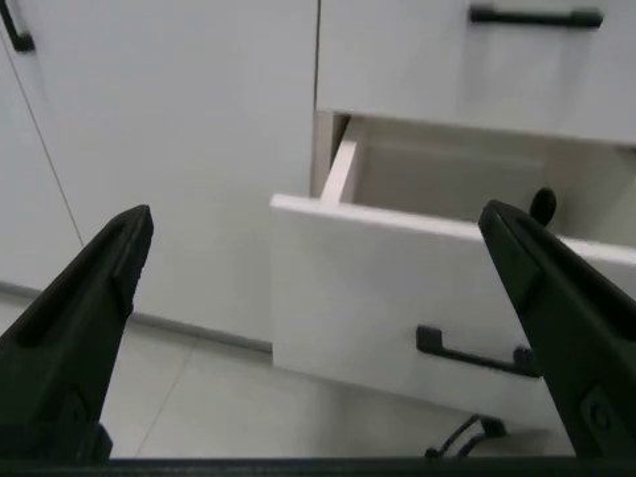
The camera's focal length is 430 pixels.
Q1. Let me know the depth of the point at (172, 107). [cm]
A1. Maybe 49.3 cm.

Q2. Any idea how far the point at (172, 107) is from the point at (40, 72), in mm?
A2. About 175 mm apart.

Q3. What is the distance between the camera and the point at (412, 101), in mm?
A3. About 439 mm.

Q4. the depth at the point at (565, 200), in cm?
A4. I'd say 59.0 cm.

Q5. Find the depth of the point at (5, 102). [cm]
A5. Approximately 53.7 cm.

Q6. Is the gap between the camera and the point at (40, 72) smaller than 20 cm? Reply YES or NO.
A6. NO

